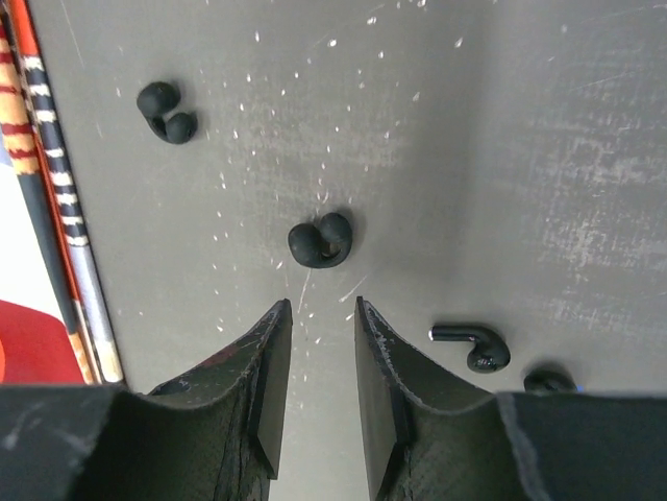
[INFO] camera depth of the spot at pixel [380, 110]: 14.9 centimetres
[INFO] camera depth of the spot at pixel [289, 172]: 17.1 centimetres
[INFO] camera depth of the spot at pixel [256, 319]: 20.6 centimetres
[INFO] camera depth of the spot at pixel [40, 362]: 28.7 centimetres
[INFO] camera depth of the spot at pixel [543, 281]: 15.0 centimetres
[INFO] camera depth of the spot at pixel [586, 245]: 14.1 centimetres
